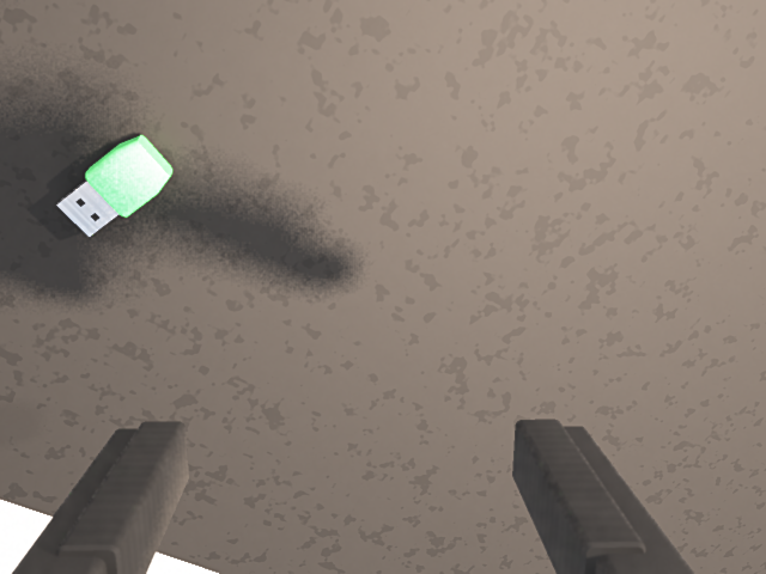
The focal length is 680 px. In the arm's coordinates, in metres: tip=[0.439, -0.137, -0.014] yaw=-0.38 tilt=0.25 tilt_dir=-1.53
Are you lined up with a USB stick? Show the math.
USB stick: at (116, 185)
Where the gripper would land: (321, 268)
Error right in the image: about -0.054 m
Error up in the image: about 0.031 m
Image right, in the arm's axes = (cos(yaw), sin(yaw)) = (cos(-0.38), sin(-0.38)) = (0.929, -0.371)
Image up, in the arm's axes = (-sin(yaw), cos(yaw)) = (0.371, 0.929)
Move = error right * image right + error up * image up = -0.054 * (0.929, -0.371) + 0.031 * (0.371, 0.929) = (-0.039, 0.049) m
Target = tip + move = (0.439, -0.137) + (-0.039, 0.049) = (0.400, -0.088) m
Distance to move = sqrt((-0.039)^2 + 0.049^2) = 0.063 m
Lined up (within 0.02 m)? 0.063 >= 0.02, so no
